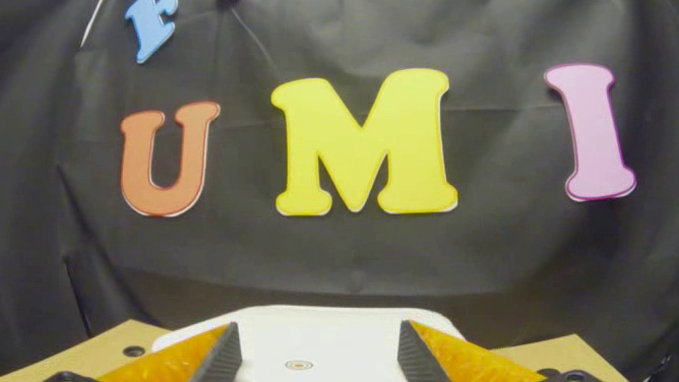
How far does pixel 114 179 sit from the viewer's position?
0.721 metres

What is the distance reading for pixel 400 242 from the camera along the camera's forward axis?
594 millimetres

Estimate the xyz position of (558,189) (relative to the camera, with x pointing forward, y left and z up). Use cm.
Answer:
(49.9, -40.6, 0.2)

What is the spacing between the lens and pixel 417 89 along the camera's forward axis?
0.573 metres

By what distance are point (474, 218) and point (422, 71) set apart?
32.9 cm

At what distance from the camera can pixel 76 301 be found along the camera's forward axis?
0.744m

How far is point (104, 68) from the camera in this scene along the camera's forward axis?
2.452 ft

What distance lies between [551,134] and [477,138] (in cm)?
15.2

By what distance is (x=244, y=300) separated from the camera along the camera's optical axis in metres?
0.655

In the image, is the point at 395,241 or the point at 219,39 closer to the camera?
the point at 395,241

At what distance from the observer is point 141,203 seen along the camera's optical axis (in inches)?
27.60

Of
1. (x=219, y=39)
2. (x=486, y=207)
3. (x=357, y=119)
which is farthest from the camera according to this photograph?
(x=219, y=39)

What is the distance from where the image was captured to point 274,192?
0.645 m

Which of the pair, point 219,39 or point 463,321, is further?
point 219,39

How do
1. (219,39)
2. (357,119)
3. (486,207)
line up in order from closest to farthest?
1. (486,207)
2. (357,119)
3. (219,39)

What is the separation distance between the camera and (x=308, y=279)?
25.06 inches

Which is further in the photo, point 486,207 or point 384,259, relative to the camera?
point 384,259

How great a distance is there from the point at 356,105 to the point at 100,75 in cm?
82.7

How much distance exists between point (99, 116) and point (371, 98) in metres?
0.784

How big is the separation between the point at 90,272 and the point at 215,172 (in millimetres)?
591

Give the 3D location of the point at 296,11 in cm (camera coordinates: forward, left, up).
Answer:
(62.6, 9.3, 46.4)

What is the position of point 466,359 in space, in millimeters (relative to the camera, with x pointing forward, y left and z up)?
(105, -51, -75)

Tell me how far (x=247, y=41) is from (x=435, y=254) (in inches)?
26.01
